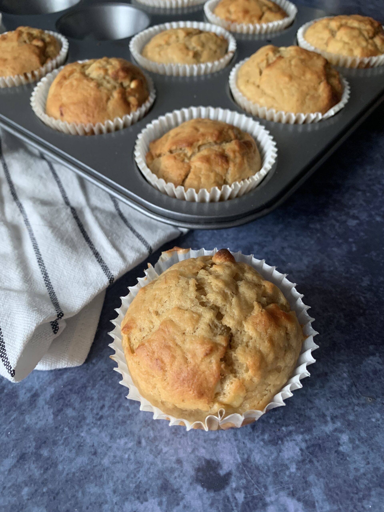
(1) Checking: how far is the empty muffin tin cavity seen at (103, 22) from my camera right now in cm?
Solution: 43.0
(2) Checking: how far is the muffin in paper liner on table seen at (211, 339) from my camera right now in cm?
Solution: 21.6
(3) Checking: how far is the surface at (316, 122) from my camera right now in cm?
Solution: 31.3
